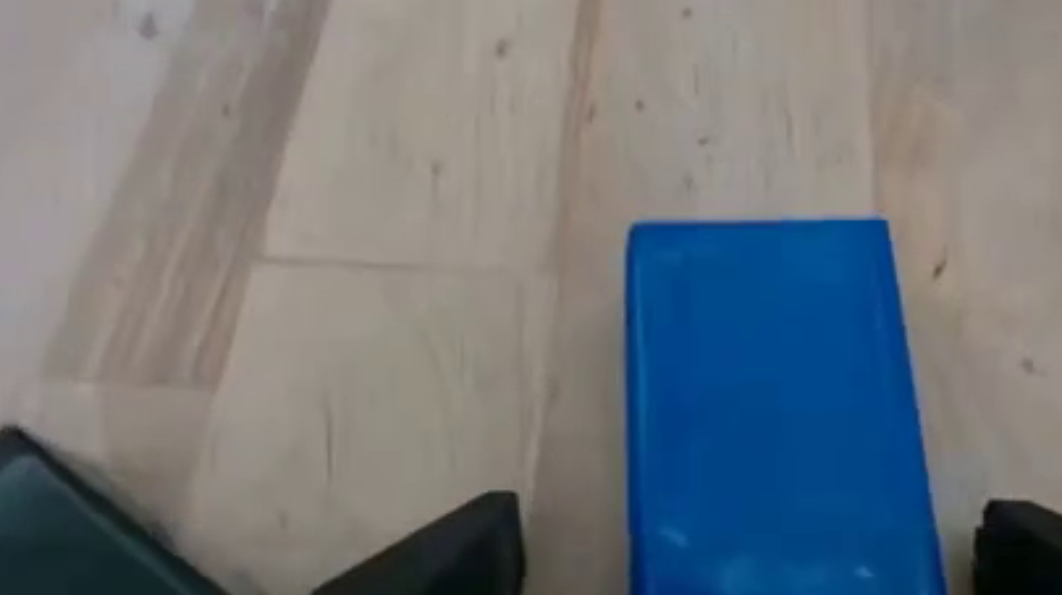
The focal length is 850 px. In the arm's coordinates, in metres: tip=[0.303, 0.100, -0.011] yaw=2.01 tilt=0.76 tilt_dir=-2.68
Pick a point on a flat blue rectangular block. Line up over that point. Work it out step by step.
Flat blue rectangular block: at (785, 462)
Spot straight below the gripper: (740, 522)
Error right in the picture ≈ 0.004 m
Error up in the picture ≈ 0.004 m
Picture right, in the arm's axes = (cos(yaw), sin(yaw)) = (cos(2.01), sin(2.01)) = (-0.425, 0.905)
Picture up, in the arm's axes = (-sin(yaw), cos(yaw)) = (-0.905, -0.425)
Move = error right * picture right + error up * picture up = 0.004 * (-0.425, 0.905) + 0.004 * (-0.905, -0.425) = (-0.005, 0.002) m
New position = tip + move = (0.303, 0.100) + (-0.005, 0.002) = (0.298, 0.102) m
Length of the move = sqrt((-0.005)^2 + 0.002^2) = 0.005 m
Already lined up (within 0.02 m)? 0.005 < 0.02, so yes
